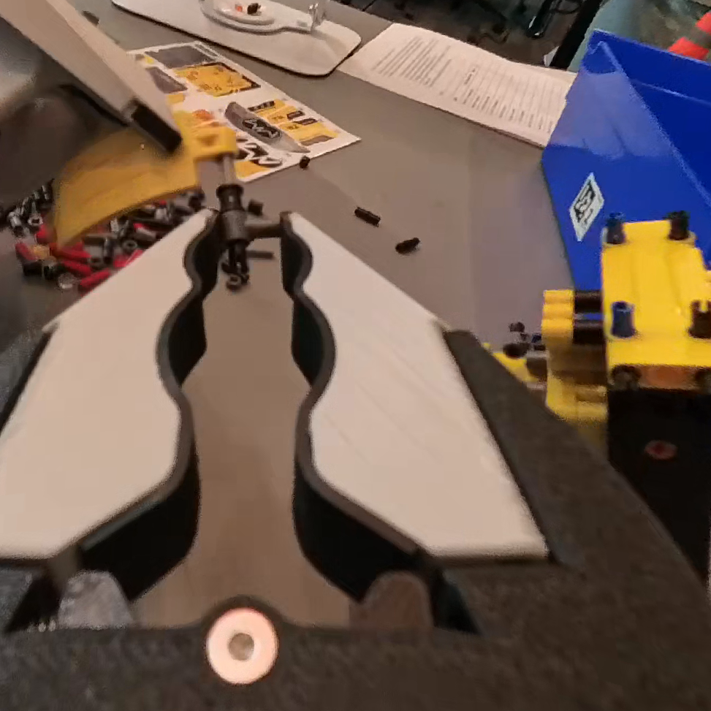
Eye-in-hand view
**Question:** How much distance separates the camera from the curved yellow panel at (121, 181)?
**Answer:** 0.149 m

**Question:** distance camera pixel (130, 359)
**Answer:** 0.086 m

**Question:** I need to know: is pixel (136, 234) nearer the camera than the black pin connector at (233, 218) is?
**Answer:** nope

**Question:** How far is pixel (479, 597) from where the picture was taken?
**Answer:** 0.067 m

